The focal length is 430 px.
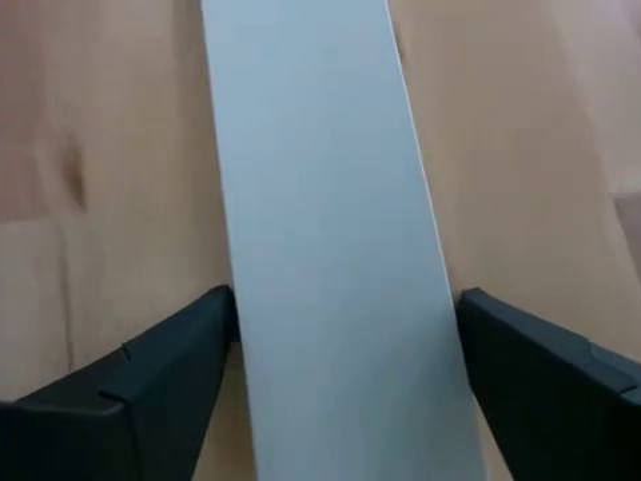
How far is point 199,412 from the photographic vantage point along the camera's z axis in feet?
0.27

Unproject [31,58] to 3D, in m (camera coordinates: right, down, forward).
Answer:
(-0.072, -0.045, 0.106)

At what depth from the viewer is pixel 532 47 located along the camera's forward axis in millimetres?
104

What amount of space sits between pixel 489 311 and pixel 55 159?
0.10m

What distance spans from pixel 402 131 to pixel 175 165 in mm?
51

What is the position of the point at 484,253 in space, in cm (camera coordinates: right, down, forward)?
(3.5, 0.3, 9.4)

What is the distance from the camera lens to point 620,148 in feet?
0.32

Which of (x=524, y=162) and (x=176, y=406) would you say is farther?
(x=524, y=162)

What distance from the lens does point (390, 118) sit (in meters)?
0.10

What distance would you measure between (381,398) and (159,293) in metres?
0.05

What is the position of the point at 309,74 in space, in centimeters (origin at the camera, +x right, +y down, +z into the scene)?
(-0.3, -3.9, 10.1)

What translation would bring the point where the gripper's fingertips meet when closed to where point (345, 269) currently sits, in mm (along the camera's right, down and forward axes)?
(-4, -13, -16)

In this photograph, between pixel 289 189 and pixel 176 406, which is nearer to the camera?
pixel 176 406

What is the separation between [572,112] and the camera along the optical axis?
9.8cm

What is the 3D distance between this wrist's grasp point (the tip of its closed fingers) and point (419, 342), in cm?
2.2

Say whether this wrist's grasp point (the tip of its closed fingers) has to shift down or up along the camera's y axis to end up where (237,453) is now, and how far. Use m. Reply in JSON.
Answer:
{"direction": "down", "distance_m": 0.025}

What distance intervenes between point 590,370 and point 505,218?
0.122 feet

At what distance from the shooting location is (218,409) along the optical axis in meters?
0.09

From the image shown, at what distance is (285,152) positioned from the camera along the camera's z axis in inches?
3.81

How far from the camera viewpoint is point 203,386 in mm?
85

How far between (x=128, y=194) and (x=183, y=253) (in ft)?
0.06

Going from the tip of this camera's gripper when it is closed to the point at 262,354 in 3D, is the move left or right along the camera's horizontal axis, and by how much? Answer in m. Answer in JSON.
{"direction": "left", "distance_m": 0.021}

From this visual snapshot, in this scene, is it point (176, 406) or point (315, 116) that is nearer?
point (176, 406)

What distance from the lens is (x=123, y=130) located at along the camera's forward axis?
0.318ft
